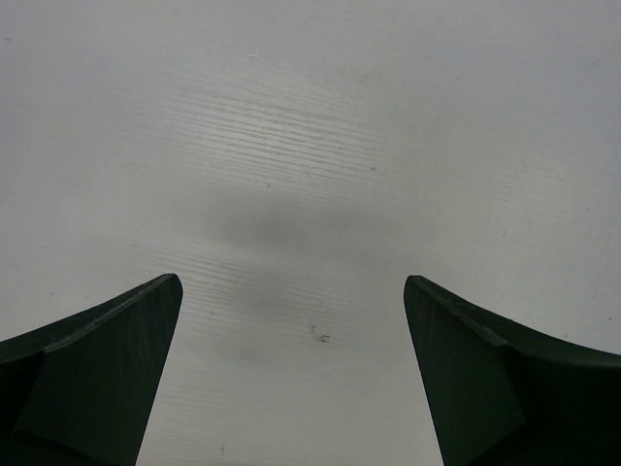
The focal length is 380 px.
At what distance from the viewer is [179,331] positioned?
0.901ft

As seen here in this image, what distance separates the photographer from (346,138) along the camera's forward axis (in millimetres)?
264

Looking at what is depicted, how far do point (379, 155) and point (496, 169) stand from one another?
0.088 metres

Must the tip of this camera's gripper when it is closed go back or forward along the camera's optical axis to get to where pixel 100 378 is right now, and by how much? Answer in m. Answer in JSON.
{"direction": "back", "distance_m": 0.058}

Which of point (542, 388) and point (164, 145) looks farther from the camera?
point (164, 145)

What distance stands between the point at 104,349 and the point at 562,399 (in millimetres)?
97

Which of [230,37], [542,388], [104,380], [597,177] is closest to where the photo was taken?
[542,388]

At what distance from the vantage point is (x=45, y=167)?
253 millimetres

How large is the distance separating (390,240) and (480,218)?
0.070 meters

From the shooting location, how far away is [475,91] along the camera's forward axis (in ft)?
0.873

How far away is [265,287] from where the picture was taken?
0.275 meters

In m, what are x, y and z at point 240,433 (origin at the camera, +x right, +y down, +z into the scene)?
(-0.051, 0.150, 0.290)

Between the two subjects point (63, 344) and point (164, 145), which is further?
point (164, 145)

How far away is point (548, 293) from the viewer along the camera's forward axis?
0.960 feet

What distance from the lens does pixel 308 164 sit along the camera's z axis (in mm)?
265

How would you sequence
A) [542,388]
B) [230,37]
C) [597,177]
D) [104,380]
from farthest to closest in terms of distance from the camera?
[597,177] > [230,37] > [104,380] > [542,388]

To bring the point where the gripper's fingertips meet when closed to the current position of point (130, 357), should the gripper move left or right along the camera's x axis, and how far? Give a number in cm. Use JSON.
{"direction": "left", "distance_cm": 4.5}

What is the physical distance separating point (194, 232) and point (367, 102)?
0.150 m

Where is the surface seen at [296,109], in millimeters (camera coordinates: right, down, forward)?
(-7, -89, 259)

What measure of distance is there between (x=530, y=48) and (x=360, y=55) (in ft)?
0.400

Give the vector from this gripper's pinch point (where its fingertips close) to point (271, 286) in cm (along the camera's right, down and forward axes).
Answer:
(-2.0, 1.8, 12.6)

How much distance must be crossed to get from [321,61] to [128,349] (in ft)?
0.726

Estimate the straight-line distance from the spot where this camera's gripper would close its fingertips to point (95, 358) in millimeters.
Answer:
76

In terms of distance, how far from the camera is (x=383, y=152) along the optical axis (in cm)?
26.8

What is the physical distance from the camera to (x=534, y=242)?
0.286 meters

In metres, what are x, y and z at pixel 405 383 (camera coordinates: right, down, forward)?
(0.077, 0.113, 0.294)
